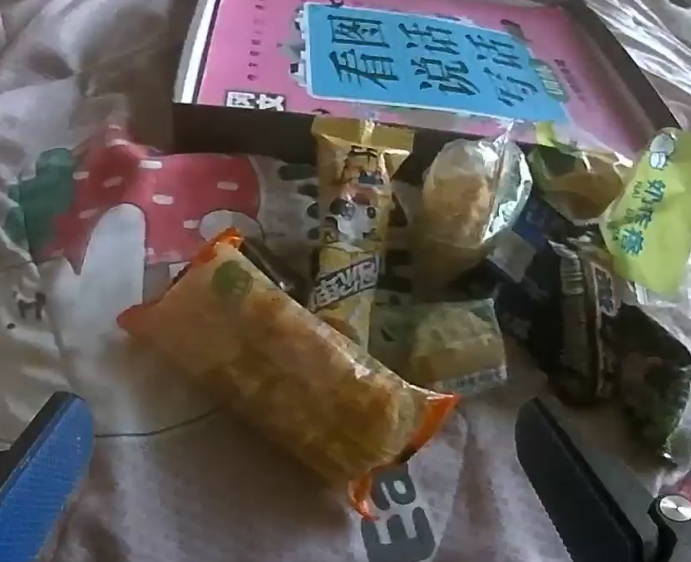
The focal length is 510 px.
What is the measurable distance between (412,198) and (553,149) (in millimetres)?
69

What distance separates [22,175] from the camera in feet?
0.64

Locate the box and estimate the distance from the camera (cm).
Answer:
(238,128), 20.6 cm

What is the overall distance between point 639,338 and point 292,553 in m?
0.15

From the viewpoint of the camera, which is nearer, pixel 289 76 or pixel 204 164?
pixel 204 164

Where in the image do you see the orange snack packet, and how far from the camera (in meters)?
[288,373], 0.148 meters

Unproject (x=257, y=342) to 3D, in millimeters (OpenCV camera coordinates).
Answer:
(-26, 18, 149)

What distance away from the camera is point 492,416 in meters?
0.19

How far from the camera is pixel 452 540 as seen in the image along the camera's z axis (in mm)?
156

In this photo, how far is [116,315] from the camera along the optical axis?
0.17 meters

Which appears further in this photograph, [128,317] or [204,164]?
[204,164]

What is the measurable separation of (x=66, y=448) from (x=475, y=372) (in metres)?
0.13

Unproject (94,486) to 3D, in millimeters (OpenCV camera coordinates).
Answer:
(-79, 67, 141)

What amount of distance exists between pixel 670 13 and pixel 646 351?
1.35 m

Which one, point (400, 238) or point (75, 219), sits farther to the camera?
point (400, 238)

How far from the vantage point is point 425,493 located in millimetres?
165

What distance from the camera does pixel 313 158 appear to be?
22.0cm

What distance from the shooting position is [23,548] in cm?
6.9

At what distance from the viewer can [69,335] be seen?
0.529 ft
